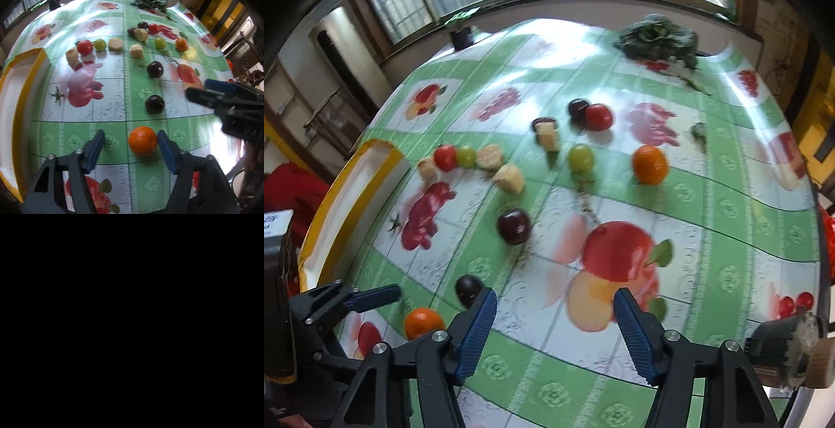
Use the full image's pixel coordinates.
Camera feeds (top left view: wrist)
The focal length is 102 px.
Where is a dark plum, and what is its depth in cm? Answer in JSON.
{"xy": [154, 103], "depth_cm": 13.1}
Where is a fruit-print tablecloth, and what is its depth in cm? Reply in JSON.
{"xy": [82, 128], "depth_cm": 12.6}
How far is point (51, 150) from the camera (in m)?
0.107
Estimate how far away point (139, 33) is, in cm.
17.4
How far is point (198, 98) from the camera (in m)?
0.094
